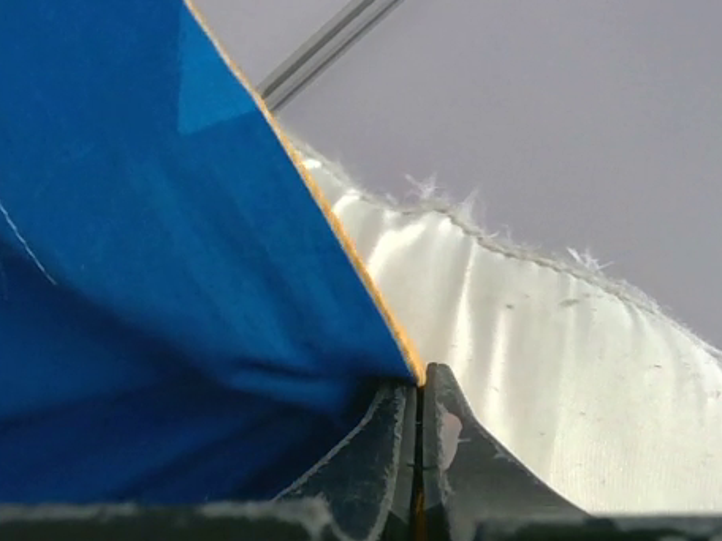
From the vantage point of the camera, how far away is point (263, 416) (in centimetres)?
14.6

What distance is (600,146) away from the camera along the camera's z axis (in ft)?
2.392

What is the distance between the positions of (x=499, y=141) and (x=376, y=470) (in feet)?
2.363

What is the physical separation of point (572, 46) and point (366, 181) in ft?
0.914

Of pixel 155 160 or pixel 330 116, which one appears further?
pixel 330 116

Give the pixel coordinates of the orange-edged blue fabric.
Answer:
(18, 225)

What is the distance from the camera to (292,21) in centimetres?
80.4

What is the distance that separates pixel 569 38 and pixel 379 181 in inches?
10.54

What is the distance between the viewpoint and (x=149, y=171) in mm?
140

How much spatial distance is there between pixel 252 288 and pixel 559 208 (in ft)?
2.148

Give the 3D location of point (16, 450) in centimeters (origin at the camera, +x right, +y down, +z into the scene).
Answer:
(-7.6, 4.0, 15.8)

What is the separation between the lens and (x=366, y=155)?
82.3cm

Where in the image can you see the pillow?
[604,383]

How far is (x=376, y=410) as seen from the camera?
0.111m

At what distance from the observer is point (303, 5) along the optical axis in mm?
789

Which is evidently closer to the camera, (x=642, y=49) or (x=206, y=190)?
(x=206, y=190)

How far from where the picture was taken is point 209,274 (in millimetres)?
139

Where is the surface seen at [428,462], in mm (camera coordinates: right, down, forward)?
(9, 26, 90)

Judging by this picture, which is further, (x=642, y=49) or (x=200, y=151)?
(x=642, y=49)
